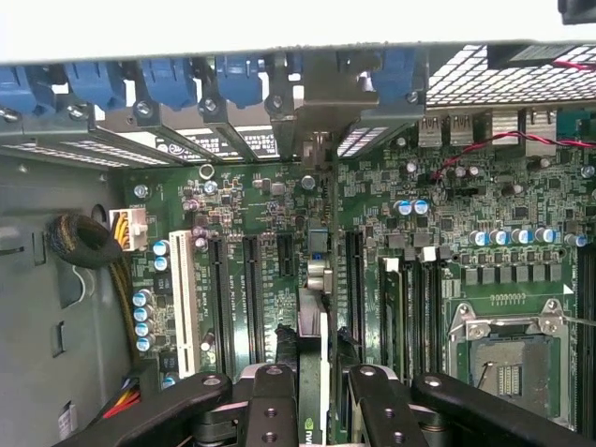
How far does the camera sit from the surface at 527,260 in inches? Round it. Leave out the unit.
9
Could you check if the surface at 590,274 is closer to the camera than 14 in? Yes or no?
Yes
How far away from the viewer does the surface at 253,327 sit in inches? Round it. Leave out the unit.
9
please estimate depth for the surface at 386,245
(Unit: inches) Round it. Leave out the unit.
9
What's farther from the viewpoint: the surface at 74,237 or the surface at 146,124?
surface at 74,237
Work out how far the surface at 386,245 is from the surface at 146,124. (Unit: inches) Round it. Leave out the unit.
6
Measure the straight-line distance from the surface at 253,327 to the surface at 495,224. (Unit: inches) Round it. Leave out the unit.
6
